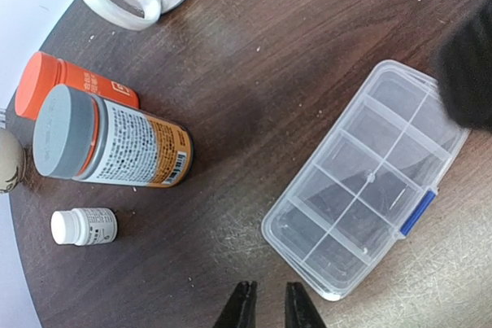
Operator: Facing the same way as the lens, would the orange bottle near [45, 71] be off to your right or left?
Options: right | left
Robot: left
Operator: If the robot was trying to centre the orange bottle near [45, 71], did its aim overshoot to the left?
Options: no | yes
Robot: no
